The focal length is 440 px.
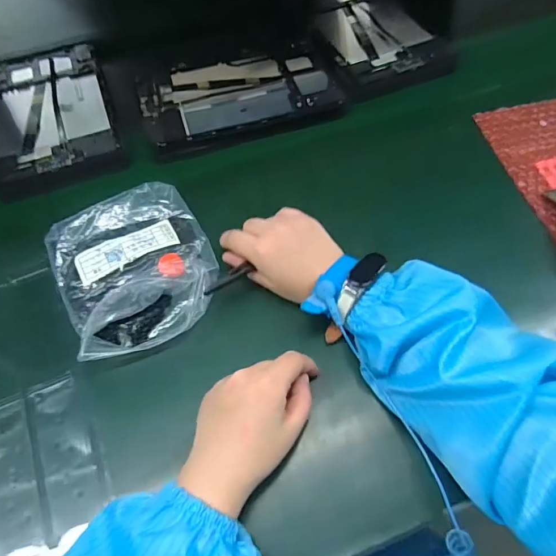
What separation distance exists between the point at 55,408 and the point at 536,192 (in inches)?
19.78

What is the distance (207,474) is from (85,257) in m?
0.239

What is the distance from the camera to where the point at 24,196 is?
470 mm

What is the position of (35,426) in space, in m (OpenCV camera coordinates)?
(-0.194, 0.119, 0.354)

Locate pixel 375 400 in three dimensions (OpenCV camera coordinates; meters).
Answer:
(0.079, 0.100, 0.362)

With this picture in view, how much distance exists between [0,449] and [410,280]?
0.344 metres

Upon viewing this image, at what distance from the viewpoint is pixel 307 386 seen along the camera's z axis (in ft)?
1.136

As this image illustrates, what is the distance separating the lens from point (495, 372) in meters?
0.291

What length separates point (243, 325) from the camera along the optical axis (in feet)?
1.349

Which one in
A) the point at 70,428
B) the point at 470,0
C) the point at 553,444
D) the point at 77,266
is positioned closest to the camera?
the point at 553,444

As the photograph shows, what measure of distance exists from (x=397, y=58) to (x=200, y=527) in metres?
0.567

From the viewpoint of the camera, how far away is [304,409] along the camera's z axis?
0.334 metres

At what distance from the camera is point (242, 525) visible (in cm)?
31.1

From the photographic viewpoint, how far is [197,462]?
1.005 ft

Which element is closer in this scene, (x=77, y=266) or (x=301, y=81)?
(x=77, y=266)

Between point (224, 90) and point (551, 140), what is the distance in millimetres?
392

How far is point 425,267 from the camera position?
0.348 m

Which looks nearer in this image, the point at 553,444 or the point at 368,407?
the point at 553,444

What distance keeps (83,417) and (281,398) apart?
0.169 m

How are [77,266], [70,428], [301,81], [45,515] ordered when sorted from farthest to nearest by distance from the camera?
[301,81] > [77,266] > [70,428] > [45,515]

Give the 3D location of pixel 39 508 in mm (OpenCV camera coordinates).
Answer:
(-175, 169, 325)

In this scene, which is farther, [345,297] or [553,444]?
[345,297]

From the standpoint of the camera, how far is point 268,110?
532mm
